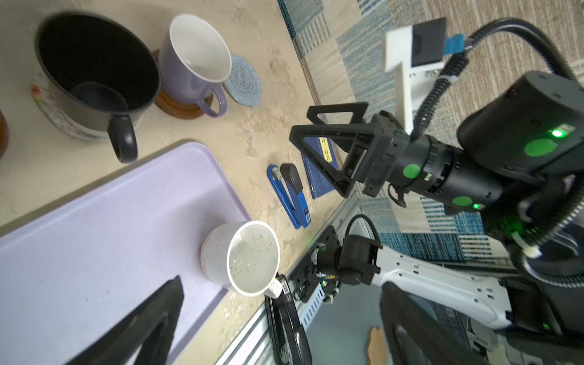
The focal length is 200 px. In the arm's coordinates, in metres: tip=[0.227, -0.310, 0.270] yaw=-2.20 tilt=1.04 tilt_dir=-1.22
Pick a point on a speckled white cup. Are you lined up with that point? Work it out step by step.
Speckled white cup: at (248, 242)
Spot straight below the gripper: (150, 267)
Error right in the image ≈ 0.122 m
Error up in the image ≈ 0.032 m
Image right, in the arm's axes = (cos(yaw), sin(yaw)) = (cos(-2.20), sin(-2.20)) = (-0.589, -0.808)
Image up, in the arm's axes = (-sin(yaw), cos(yaw)) = (0.808, -0.589)
Move = error right × image right + error up × image up = 0.122 × (-0.589, -0.808) + 0.032 × (0.808, -0.589) = (-0.046, -0.117) m
Goal = tip + move = (0.227, -0.310) + (-0.046, -0.117) = (0.181, -0.427) m
Length of the move = √((-0.046)² + (-0.117)²) = 0.126 m
Lined up (within 0.02 m)? 0.126 ≥ 0.02, so no
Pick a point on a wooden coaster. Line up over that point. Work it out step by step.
Wooden coaster: at (181, 110)
Spot straight below the gripper: (150, 267)
Error right in the image ≈ -0.001 m
Error up in the image ≈ 0.216 m
Image right, in the arm's axes = (cos(yaw), sin(yaw)) = (cos(-2.20), sin(-2.20)) = (-0.589, -0.808)
Image up, in the arm's axes = (-sin(yaw), cos(yaw)) = (0.808, -0.589)
Move = error right × image right + error up × image up = -0.001 × (-0.589, -0.808) + 0.216 × (0.808, -0.589) = (0.175, -0.126) m
Goal = tip + move = (0.227, -0.310) + (0.175, -0.126) = (0.402, -0.436) m
Length of the move = √(0.175² + (-0.126)²) = 0.216 m
Already lined up (within 0.02 m)? 0.216 ≥ 0.02, so no
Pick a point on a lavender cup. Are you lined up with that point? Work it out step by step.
Lavender cup: at (193, 56)
Spot straight below the gripper: (150, 267)
Error right in the image ≈ -0.003 m
Error up in the image ≈ 0.300 m
Image right, in the arm's axes = (cos(yaw), sin(yaw)) = (cos(-2.20), sin(-2.20)) = (-0.589, -0.808)
Image up, in the arm's axes = (-sin(yaw), cos(yaw)) = (0.808, -0.589)
Move = error right × image right + error up × image up = -0.003 × (-0.589, -0.808) + 0.300 × (0.808, -0.589) = (0.244, -0.174) m
Goal = tip + move = (0.227, -0.310) + (0.244, -0.174) = (0.471, -0.484) m
Length of the move = √(0.244² + (-0.174)²) = 0.300 m
Lined up (within 0.02 m)? 0.300 ≥ 0.02, so no
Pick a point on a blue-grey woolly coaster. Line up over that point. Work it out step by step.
Blue-grey woolly coaster: at (242, 85)
Spot straight below the gripper: (150, 267)
Error right in the image ≈ 0.104 m
Error up in the image ≈ 0.327 m
Image right, in the arm's axes = (cos(yaw), sin(yaw)) = (cos(-2.20), sin(-2.20)) = (-0.589, -0.808)
Image up, in the arm's axes = (-sin(yaw), cos(yaw)) = (0.808, -0.589)
Move = error right × image right + error up × image up = 0.104 × (-0.589, -0.808) + 0.327 × (0.808, -0.589) = (0.203, -0.277) m
Goal = tip + move = (0.227, -0.310) + (0.203, -0.277) = (0.430, -0.587) m
Length of the move = √(0.203² + (-0.277)²) = 0.343 m
Already lined up (within 0.02 m)? 0.343 ≥ 0.02, so no
